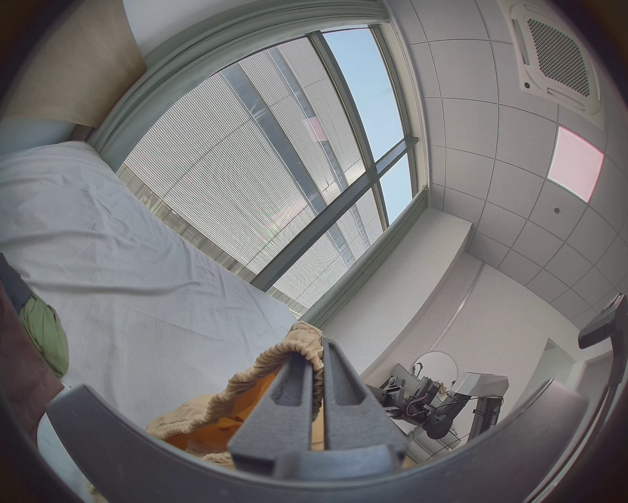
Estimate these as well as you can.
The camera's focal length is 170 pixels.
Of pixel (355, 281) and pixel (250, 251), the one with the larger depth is pixel (355, 281).
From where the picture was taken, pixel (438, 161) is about 5.8 ft away.
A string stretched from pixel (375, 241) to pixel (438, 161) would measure 4.7 ft.
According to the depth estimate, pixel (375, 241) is 6.9 ft from the camera.
